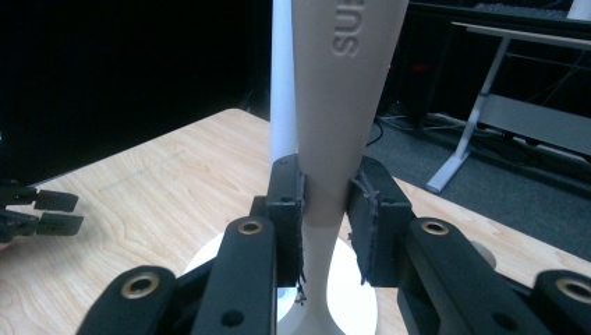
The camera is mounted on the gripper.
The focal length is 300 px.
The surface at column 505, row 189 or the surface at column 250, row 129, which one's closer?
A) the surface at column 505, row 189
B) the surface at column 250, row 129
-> B
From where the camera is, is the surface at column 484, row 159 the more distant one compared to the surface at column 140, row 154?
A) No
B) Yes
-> B
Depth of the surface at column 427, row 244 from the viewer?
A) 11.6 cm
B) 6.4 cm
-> B
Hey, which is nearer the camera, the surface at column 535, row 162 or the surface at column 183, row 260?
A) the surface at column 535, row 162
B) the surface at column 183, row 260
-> B
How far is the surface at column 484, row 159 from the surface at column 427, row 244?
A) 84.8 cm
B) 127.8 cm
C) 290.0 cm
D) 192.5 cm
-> D
